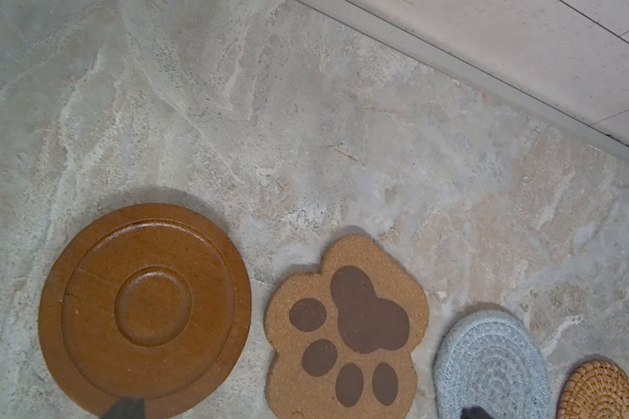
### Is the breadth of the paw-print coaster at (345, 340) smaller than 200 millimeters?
Yes

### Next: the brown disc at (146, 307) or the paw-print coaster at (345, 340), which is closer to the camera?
brown disc

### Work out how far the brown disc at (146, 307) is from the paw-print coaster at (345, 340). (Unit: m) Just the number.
0.125

